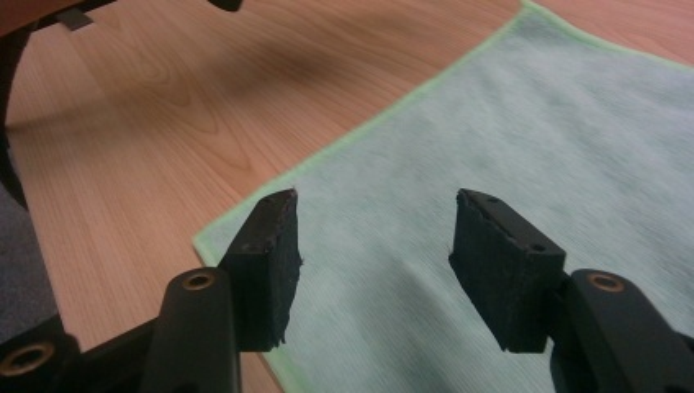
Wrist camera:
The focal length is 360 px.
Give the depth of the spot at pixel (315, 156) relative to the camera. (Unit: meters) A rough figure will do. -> Looks like 0.18 m.
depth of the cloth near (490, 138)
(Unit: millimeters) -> The cloth near (490, 138) sits about 179 mm away.
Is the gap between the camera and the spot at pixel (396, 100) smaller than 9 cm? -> no
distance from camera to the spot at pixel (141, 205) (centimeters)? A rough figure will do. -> 18 cm, roughly.
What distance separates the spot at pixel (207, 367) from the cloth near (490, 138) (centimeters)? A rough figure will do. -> Roughly 17 cm.
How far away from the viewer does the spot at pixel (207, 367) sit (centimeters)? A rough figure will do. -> Looks like 5 cm.
